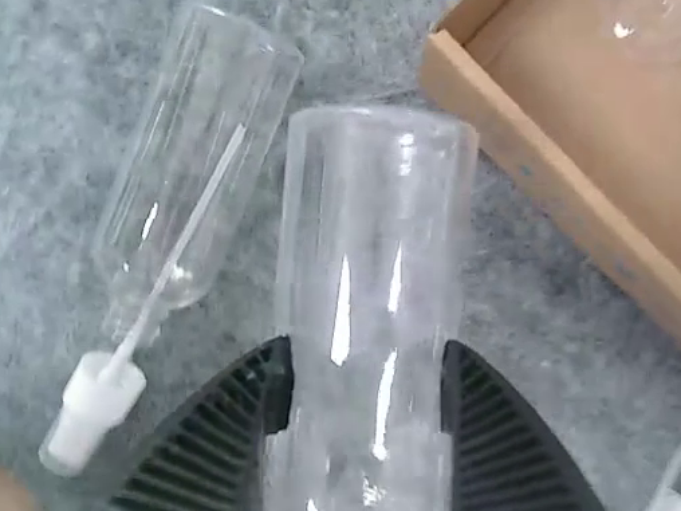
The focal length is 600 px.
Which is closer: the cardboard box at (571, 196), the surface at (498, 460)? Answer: the surface at (498, 460)
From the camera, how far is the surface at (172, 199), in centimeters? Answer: 23.9 cm
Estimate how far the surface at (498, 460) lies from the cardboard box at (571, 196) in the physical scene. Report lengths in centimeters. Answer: 10.5 cm
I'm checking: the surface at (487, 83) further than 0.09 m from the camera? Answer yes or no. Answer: yes
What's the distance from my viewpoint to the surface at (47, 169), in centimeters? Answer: 24.5 cm
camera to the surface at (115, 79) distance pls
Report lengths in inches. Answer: 9.6 in
